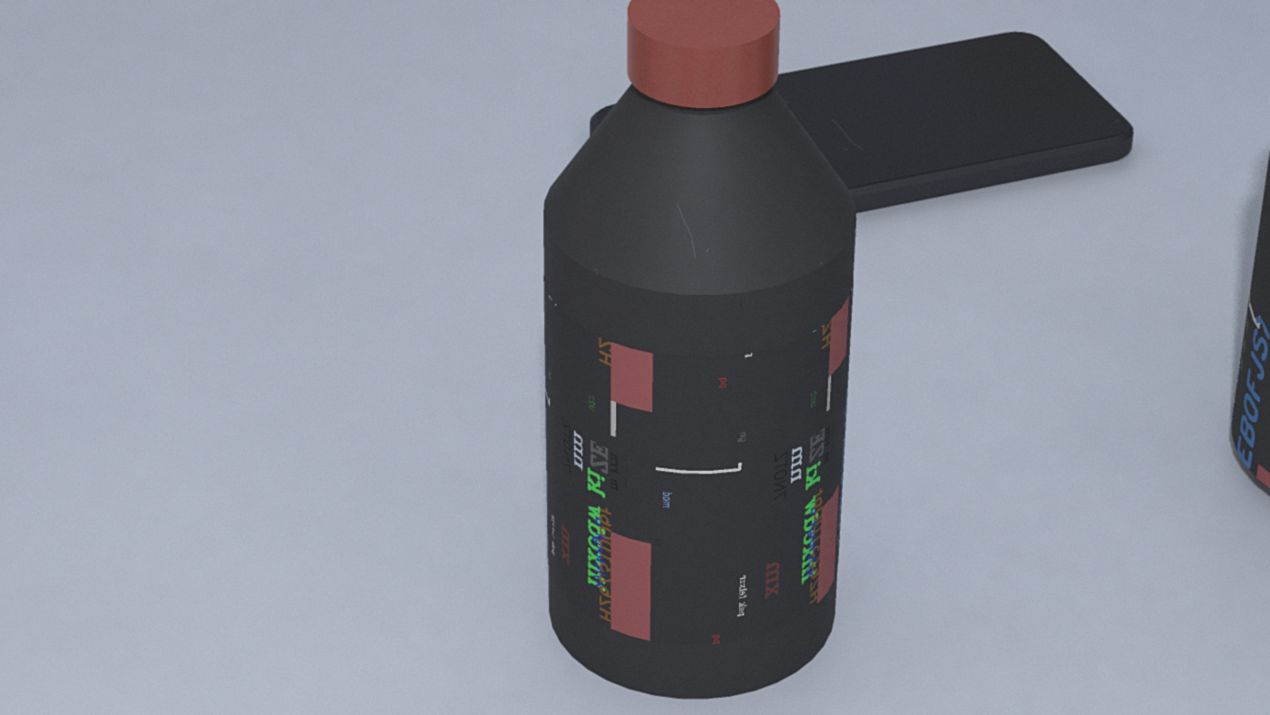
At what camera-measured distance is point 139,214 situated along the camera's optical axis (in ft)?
2.66

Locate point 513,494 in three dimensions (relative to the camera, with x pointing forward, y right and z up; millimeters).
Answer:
(707, -28, -32)

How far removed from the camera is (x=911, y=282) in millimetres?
783

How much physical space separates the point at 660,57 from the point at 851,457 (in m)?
0.17

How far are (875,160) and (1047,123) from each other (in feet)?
0.17

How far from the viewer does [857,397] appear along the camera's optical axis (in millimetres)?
740

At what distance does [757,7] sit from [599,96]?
0.28 m

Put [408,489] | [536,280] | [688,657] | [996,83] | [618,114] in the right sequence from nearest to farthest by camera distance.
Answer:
1. [618,114]
2. [688,657]
3. [408,489]
4. [536,280]
5. [996,83]

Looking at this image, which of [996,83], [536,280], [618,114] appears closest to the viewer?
[618,114]

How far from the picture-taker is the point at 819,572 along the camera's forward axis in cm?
64.5

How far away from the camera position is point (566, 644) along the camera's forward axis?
2.161ft

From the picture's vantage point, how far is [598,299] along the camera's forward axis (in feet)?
1.96

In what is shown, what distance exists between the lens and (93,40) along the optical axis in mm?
891

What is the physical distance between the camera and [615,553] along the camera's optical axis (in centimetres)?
63.0

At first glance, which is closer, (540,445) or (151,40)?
(540,445)

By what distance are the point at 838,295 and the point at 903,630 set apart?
9.5 cm

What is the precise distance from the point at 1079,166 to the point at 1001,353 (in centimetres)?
9.4

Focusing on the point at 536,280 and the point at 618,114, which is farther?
the point at 536,280

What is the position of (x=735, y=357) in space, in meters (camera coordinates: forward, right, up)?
(0.597, 0.020, 0.000)

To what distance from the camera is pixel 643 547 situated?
0.63 m

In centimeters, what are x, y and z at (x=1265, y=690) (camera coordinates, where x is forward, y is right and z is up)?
(65.0, 13.6, -7.2)

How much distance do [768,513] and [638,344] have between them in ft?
0.17

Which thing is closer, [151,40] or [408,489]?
[408,489]
